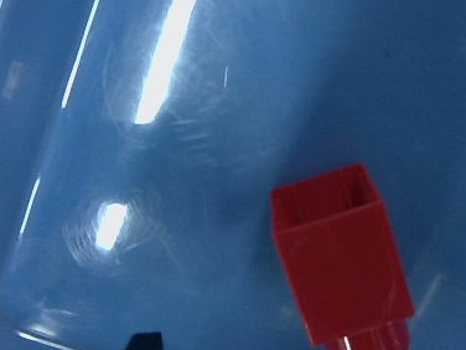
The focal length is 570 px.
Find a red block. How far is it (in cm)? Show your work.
Location: (332, 232)
Opposite edges: (292, 291), (398, 259)
Apparent size = √((398 − 292)² + (291 − 259)²) = 111 px
Real size ≈ 3.0 cm
Distance from the camera = focal length × real size ÷ apparent size = 570 × 3.0 ÷ 111 = 15.4 cm
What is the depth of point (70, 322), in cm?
19.3
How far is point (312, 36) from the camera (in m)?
0.170
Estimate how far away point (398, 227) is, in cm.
18.9
